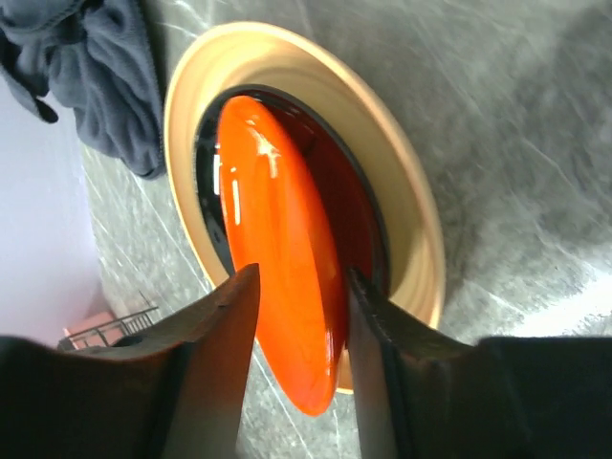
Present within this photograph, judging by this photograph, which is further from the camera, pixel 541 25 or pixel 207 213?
pixel 207 213

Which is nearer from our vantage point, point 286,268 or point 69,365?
point 69,365

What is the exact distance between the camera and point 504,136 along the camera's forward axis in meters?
0.128

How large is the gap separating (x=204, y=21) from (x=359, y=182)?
0.147 meters

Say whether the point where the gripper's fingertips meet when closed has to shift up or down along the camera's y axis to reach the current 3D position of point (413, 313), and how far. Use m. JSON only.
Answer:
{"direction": "down", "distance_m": 0.022}

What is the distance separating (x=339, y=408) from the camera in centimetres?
27.8

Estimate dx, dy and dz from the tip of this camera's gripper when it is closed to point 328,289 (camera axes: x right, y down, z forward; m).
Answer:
(0.011, 0.003, -0.017)

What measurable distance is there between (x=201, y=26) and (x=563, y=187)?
20.4 centimetres

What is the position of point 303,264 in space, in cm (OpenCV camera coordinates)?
(-0.3, 1.3, 13.6)

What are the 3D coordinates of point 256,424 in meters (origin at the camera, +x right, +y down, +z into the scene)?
(-0.064, 0.222, 0.423)

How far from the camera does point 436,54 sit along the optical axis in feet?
0.436

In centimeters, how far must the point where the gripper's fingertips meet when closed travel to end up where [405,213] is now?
5.3

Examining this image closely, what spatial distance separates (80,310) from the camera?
804mm

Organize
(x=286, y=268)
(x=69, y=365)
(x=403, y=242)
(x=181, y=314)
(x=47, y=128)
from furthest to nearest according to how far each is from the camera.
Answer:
1. (x=47, y=128)
2. (x=403, y=242)
3. (x=286, y=268)
4. (x=181, y=314)
5. (x=69, y=365)

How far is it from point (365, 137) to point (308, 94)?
3.6cm

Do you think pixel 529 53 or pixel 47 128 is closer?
pixel 529 53

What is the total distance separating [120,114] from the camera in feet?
0.922

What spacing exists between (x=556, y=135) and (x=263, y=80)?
0.131m

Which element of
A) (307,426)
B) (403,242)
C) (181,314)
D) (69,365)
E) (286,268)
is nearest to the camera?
(69,365)

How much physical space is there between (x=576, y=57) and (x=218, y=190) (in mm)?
183

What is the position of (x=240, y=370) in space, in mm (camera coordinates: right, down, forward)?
(-21, 42, 110)

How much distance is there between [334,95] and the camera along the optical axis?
0.535 feet

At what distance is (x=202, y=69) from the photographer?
19.5cm

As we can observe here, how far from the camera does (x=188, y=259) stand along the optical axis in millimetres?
369

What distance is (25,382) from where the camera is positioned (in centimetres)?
3.5

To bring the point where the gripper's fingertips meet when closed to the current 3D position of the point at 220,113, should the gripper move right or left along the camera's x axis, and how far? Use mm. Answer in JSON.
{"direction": "left", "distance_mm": 42}
